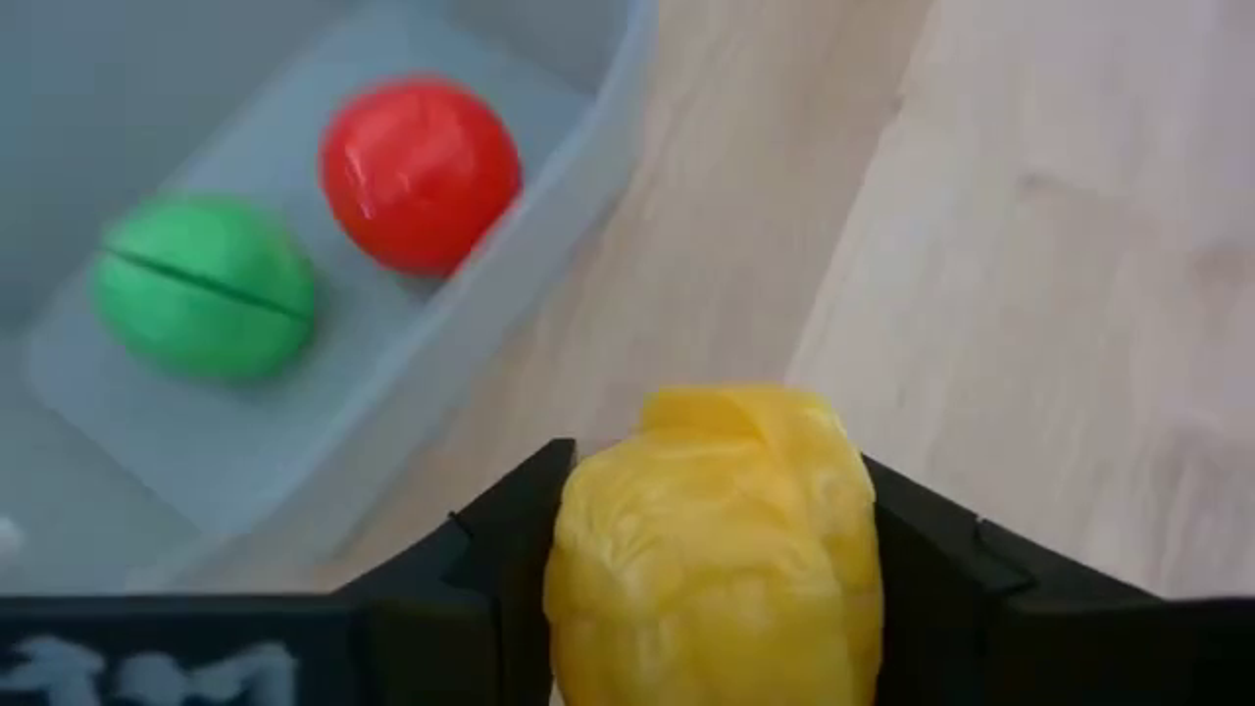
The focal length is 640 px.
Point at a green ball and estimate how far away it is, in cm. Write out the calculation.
Position in the image: (206, 297)
Opposite edges: (204, 197), (204, 377)
Apparent size = 377 - 197 = 180 px
Actual size ~ 4.7 cm
Depth = focal length * actual size / apparent size = 640 * 4.7 / 180 = 16.7 cm
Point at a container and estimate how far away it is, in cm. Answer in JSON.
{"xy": [177, 95], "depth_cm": 20.0}
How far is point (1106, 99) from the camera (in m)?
0.217
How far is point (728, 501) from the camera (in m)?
0.071
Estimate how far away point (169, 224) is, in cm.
15.8
